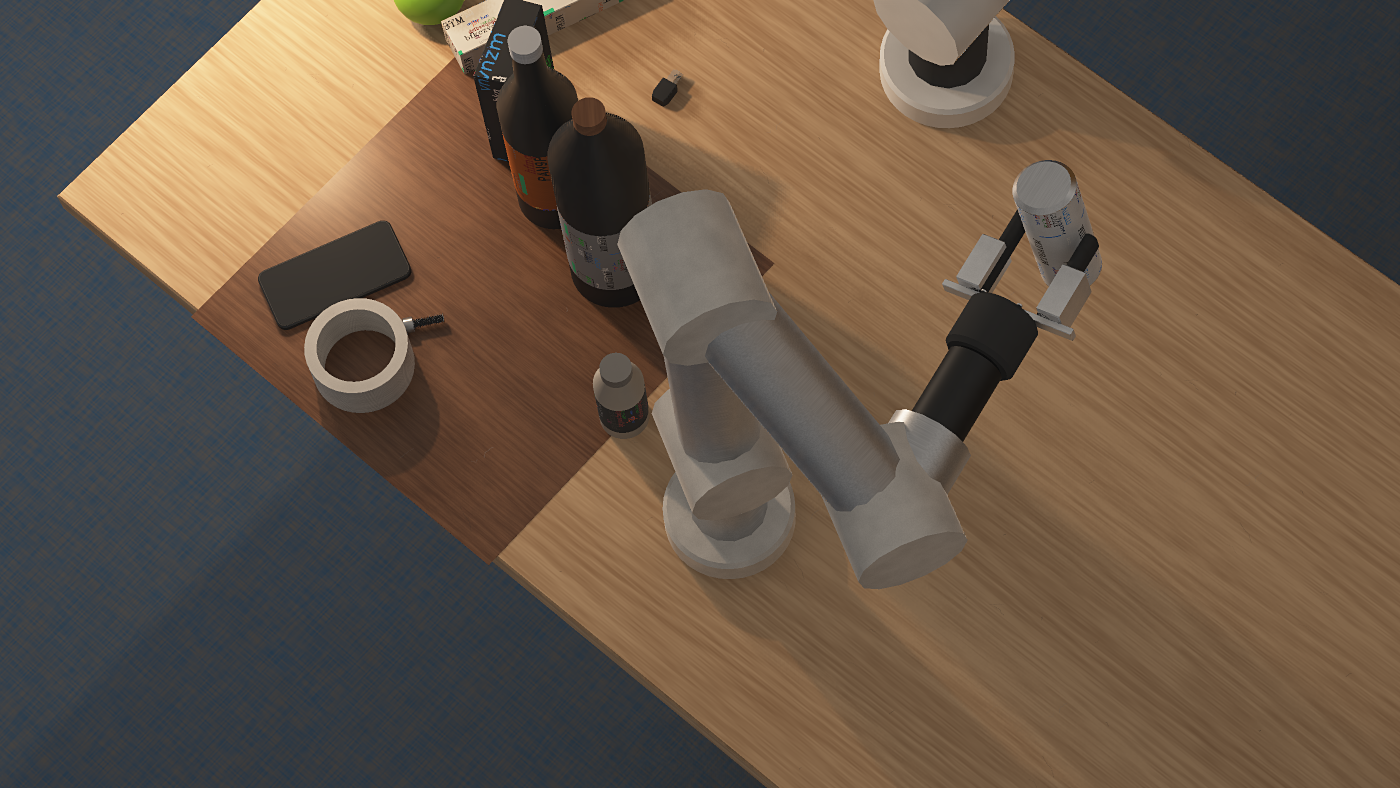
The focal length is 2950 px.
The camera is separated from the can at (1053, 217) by 8 ft.
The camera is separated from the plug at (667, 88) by 10 ft.
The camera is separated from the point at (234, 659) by 12 ft.
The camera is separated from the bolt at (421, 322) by 9 ft.
